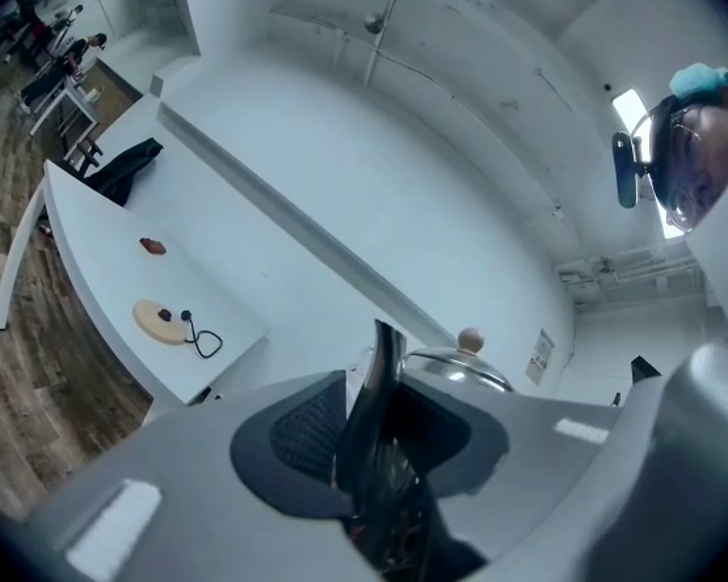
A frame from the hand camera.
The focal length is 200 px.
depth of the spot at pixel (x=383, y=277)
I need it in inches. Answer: Roughly 48.7 inches
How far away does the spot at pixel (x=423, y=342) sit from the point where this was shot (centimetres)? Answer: Roughly 139.4 centimetres
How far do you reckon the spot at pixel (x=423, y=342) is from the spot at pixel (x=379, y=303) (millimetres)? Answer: Roughly 440 millimetres
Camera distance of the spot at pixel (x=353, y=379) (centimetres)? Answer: Roughly 126.6 centimetres
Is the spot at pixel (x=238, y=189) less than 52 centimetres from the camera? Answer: No
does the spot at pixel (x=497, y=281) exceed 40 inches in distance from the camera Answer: Yes
